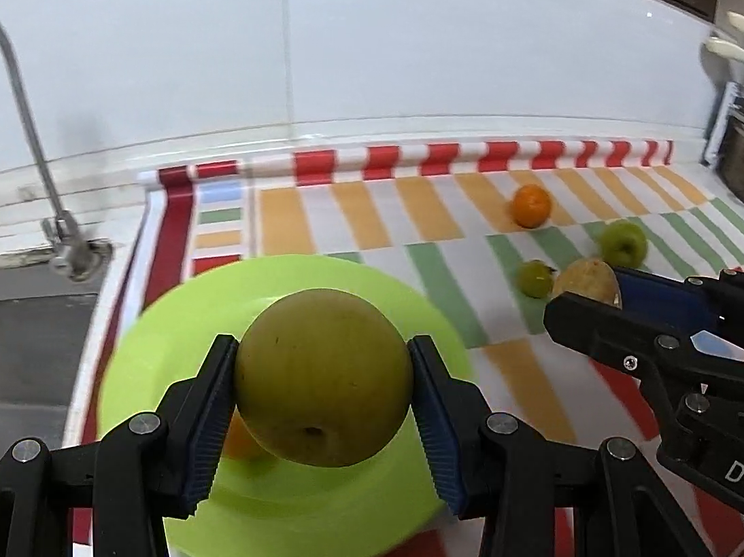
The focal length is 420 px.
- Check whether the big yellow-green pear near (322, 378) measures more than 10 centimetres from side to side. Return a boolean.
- False
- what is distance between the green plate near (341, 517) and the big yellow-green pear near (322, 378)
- 12.7 centimetres
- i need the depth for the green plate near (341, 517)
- 16.9 centimetres
